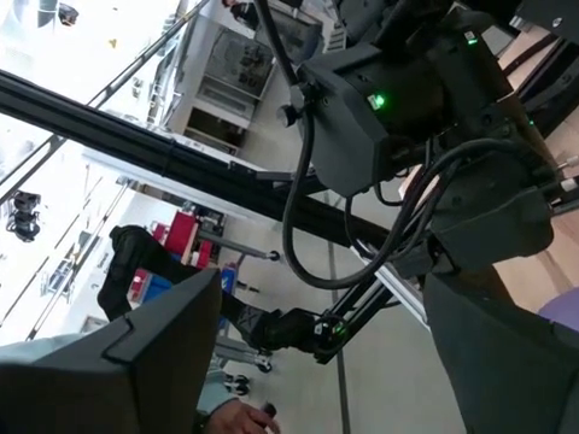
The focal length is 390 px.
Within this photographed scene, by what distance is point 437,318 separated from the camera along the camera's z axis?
0.10m

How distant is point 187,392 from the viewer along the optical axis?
0.266ft

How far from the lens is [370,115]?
196mm

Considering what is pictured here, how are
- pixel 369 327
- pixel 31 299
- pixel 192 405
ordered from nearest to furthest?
pixel 192 405
pixel 369 327
pixel 31 299

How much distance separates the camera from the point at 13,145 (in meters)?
3.59

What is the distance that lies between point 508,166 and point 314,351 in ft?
1.79

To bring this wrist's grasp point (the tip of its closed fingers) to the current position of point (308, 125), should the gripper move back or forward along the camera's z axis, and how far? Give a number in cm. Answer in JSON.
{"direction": "forward", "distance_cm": 11.3}

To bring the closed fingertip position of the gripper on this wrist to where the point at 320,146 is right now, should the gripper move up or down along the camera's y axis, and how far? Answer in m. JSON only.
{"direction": "up", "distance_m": 0.059}

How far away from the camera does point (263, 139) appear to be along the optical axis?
487.2cm

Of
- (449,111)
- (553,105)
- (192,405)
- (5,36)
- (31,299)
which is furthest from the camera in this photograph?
(31,299)

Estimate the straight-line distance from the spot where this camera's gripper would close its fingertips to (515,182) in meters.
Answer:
0.13

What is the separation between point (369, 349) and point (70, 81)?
3.92 meters

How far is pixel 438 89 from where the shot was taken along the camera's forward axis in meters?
0.22

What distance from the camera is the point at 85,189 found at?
4577 mm

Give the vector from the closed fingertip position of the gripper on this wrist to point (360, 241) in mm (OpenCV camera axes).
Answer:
(83, 14, 408)

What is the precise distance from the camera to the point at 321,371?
8.120 ft

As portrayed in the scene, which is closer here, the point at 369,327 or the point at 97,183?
the point at 369,327

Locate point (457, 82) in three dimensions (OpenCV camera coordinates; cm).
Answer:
(9.8, -7.8, 22.7)

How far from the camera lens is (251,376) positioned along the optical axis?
3.65m

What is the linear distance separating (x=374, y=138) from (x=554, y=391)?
0.476ft

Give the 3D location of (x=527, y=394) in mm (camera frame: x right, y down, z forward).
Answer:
(41, 31, 68)

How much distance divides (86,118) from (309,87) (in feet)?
1.06

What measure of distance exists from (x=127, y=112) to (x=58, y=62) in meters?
0.87

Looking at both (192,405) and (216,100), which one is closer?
(192,405)

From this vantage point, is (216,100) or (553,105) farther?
(216,100)

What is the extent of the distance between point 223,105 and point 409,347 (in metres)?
3.85

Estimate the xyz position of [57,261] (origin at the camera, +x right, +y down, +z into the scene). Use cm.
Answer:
(-267.1, 50.7, 446.7)
